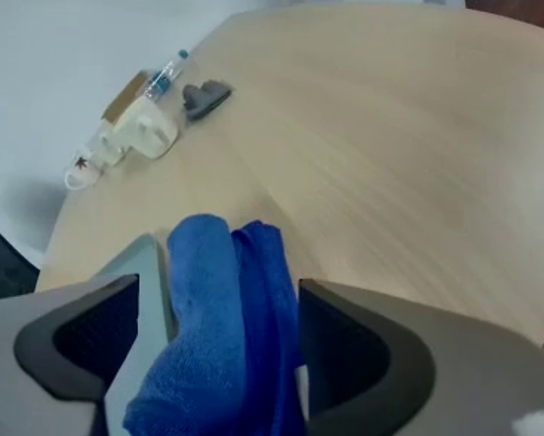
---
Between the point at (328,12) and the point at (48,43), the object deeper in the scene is the point at (48,43).
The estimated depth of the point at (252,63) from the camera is 13 inches.
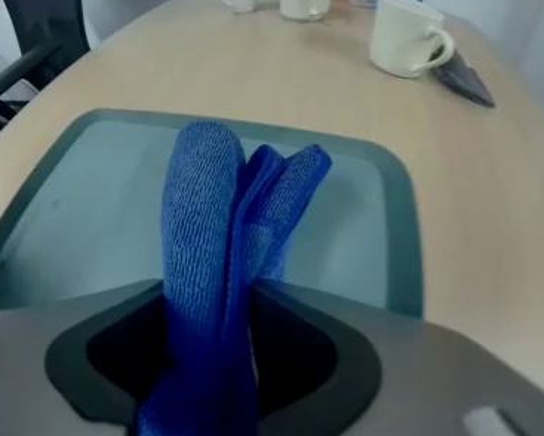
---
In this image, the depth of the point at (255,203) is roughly 4 inches.
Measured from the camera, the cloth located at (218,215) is 4 inches away.
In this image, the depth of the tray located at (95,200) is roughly 6 inches.
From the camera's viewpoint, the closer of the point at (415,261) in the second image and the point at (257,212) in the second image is the point at (257,212) in the second image.
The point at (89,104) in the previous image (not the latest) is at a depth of 23 inches.
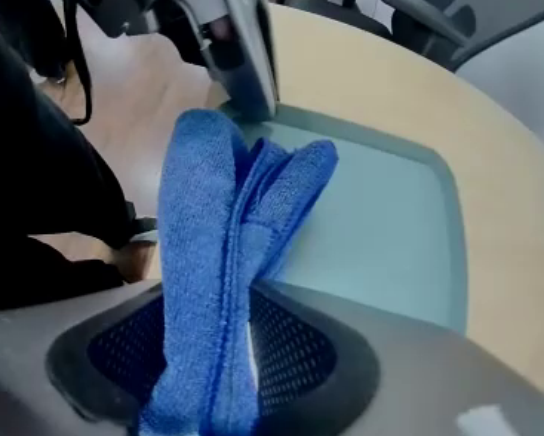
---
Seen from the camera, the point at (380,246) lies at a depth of 7 inches.
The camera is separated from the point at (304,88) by 8 inches.
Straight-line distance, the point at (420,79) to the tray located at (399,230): 10 inches.
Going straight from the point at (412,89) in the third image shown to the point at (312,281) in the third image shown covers 11 inches.
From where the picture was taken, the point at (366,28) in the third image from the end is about 9 inches away.
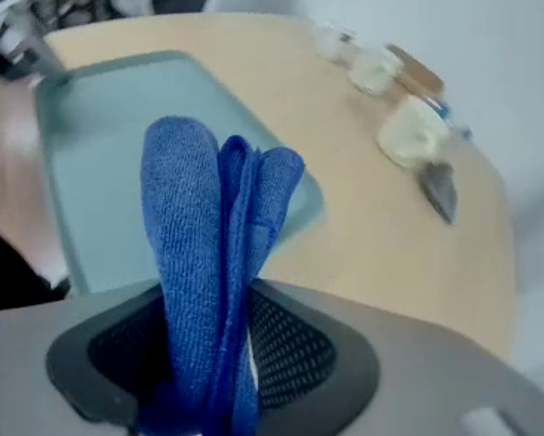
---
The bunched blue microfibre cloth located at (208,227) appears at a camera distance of 4 inches.
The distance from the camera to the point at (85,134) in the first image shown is 26 inches.
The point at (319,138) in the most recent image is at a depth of 12 inches.
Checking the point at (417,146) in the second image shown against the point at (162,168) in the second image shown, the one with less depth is the point at (162,168) in the second image shown.
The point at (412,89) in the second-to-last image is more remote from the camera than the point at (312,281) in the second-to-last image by 4 inches.
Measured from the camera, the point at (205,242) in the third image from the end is 3 inches away.
